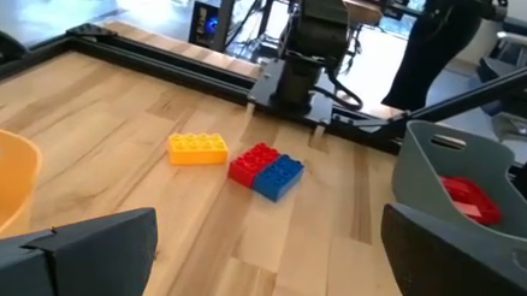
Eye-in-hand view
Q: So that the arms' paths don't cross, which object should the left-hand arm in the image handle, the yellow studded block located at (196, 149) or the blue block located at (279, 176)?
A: The yellow studded block
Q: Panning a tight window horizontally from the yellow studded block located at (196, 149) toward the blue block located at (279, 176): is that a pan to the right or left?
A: Right
